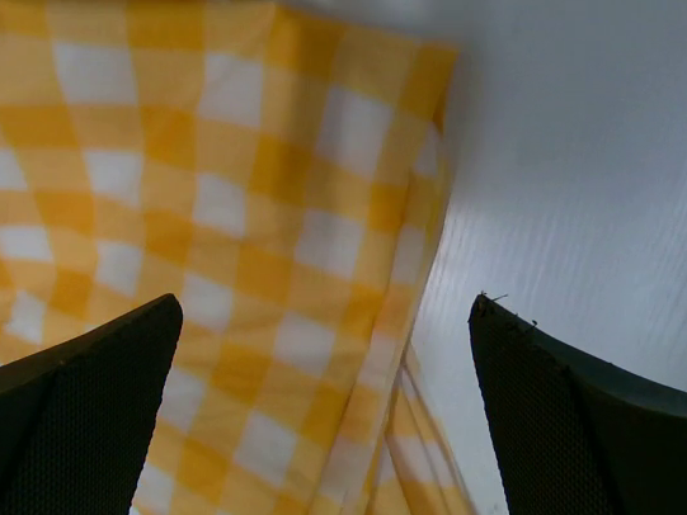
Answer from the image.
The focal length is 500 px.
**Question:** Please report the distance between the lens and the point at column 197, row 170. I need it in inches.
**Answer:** roughly 8.1 in

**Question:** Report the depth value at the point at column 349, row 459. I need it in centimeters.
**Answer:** roughly 21.7 cm

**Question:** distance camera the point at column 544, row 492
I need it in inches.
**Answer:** roughly 3.8 in

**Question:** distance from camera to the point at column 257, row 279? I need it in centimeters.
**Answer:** roughly 21.9 cm

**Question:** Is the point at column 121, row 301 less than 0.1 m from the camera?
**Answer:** no

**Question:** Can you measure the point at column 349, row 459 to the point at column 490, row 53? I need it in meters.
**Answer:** roughly 0.171 m

